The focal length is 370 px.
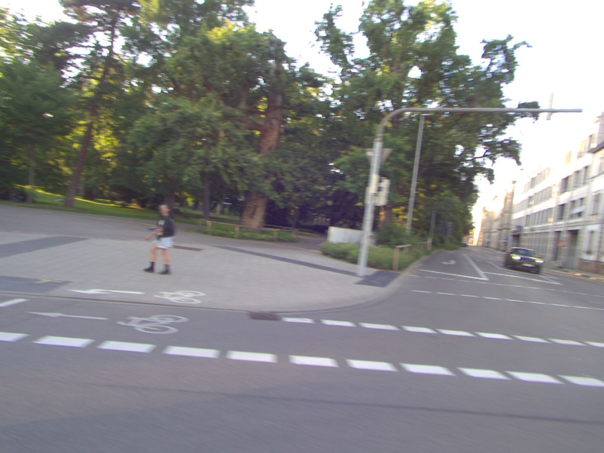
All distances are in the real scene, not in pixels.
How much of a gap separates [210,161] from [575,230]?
42.5m

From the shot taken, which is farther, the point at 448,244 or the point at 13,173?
the point at 448,244

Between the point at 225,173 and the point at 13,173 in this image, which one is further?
the point at 13,173

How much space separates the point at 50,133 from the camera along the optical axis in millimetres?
26042

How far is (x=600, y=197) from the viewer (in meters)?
35.0

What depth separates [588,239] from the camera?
37.0m

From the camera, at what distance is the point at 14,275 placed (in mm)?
7225

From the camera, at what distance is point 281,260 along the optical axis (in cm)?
1366

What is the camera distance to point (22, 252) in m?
9.31

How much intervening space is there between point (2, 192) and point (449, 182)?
3973 centimetres

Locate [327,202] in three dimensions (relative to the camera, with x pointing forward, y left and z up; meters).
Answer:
(64.32, -4.40, 3.95)

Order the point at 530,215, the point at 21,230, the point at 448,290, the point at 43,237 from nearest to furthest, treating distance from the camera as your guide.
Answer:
the point at 448,290 → the point at 43,237 → the point at 21,230 → the point at 530,215

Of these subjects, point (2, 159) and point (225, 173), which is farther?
point (2, 159)

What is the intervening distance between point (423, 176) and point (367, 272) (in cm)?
2022

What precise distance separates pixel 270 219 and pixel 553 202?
40.4m

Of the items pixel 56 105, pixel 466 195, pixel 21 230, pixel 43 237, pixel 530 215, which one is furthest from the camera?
pixel 530 215

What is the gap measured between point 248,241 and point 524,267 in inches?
668

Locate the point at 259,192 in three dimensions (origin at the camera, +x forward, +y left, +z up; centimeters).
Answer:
(2044, 231, 179)

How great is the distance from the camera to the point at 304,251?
19.7m

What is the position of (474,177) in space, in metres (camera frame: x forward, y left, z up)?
(29.81, -13.96, 3.76)

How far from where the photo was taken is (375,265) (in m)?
14.6

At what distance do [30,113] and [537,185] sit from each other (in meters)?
72.2

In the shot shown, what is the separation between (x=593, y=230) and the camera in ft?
118
